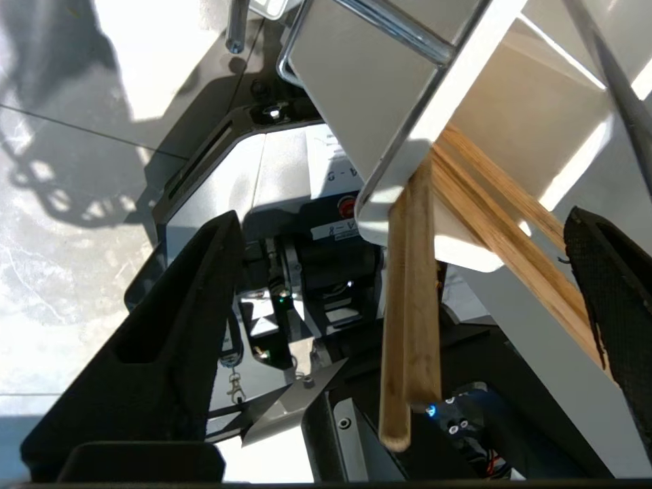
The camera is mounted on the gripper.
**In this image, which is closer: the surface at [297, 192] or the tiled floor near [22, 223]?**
The surface at [297, 192]

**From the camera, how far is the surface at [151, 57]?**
63.8 cm

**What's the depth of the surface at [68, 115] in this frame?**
65.7 cm

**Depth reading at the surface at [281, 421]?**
38.1 cm

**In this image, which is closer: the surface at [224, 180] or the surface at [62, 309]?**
The surface at [224, 180]

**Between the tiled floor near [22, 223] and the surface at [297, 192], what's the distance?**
47.8 cm

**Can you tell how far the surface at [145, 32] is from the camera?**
61.9 cm

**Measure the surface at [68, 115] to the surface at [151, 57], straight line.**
14.5 cm

